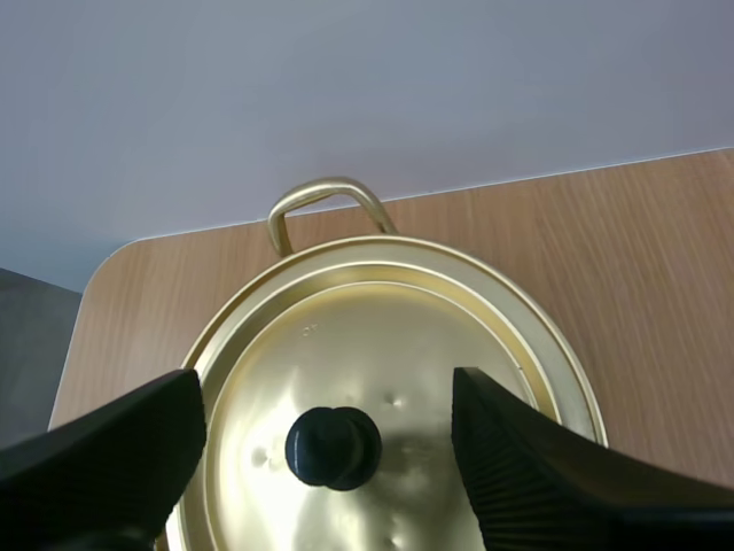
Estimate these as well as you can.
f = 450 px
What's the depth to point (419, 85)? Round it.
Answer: roughly 0.19 meters
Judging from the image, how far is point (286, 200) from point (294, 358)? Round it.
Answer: roughly 0.07 meters
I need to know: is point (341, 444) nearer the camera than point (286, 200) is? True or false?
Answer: true
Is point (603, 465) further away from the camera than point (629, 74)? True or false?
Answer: false
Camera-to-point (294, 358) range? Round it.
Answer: roughly 0.18 meters
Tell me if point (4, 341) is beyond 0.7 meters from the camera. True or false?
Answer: true
